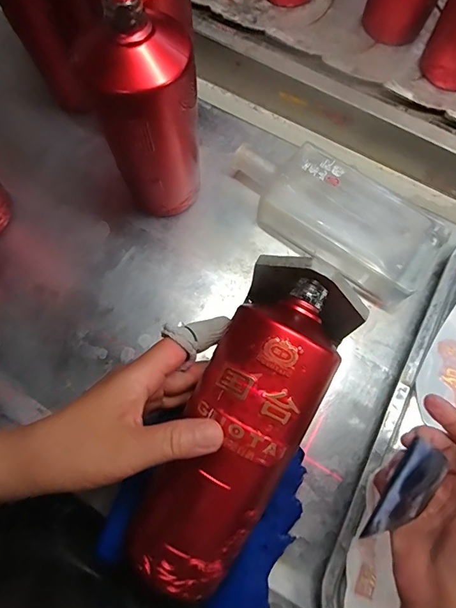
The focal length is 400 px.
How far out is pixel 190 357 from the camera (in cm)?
29.1

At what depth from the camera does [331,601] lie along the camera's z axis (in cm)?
32.0

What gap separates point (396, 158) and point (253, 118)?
184 mm

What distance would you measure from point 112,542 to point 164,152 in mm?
298

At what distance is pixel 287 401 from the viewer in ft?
0.83

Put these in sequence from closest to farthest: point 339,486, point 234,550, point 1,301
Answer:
point 234,550 < point 339,486 < point 1,301

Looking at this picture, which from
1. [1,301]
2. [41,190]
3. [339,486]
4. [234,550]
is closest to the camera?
[234,550]

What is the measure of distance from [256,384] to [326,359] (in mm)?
53

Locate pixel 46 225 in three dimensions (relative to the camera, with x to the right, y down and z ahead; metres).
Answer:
(-0.194, -0.084, 0.432)

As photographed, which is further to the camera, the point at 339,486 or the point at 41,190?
the point at 41,190

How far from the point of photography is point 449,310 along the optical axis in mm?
403

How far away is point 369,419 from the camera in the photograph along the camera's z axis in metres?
0.38

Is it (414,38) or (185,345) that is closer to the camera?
(185,345)

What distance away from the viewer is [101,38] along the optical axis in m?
0.27

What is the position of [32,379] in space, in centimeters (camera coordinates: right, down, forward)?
(-18.2, 6.9, 38.8)

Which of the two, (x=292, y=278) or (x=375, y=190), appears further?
(x=375, y=190)

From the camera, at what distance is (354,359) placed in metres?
0.40

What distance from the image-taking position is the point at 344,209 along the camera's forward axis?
386 millimetres

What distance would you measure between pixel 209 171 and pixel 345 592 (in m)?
0.42

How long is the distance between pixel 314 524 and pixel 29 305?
33.1 centimetres

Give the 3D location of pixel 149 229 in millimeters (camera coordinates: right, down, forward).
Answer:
(-83, -80, 429)

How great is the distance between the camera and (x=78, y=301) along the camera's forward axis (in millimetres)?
405

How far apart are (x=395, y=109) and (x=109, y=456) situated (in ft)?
1.48
